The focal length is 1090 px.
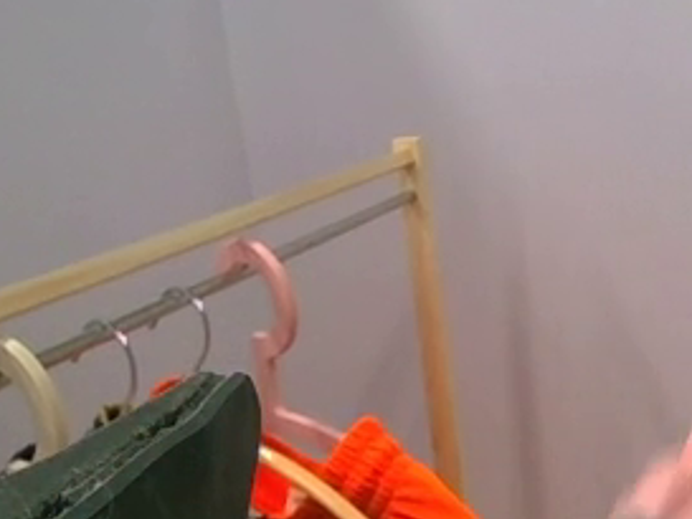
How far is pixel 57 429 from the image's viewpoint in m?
0.523

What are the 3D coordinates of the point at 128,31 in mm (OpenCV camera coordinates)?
(-204, -222, 1109)

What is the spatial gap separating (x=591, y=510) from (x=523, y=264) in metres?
0.270

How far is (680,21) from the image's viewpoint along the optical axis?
98.5 centimetres

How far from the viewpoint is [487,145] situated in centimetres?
111.9

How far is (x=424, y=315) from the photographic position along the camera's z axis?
945 millimetres

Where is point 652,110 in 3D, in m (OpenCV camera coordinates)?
(0.296, -0.144, 1.017)

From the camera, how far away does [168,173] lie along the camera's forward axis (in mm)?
1157

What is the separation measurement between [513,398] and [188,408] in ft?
3.472

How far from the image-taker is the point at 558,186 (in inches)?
42.77

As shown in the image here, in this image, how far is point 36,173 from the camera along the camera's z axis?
3.373ft

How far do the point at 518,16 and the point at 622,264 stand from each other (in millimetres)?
270

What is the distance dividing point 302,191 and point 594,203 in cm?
40.5

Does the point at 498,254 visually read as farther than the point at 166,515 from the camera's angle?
Yes

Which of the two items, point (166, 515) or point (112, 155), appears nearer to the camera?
point (166, 515)

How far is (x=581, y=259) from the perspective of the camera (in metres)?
1.089

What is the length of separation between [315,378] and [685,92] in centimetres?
55.4

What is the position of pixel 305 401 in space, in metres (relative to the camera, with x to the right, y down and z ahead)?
(-0.040, 0.164, 1.314)

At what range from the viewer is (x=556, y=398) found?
1.134 meters

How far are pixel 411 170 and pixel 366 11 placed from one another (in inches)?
12.25
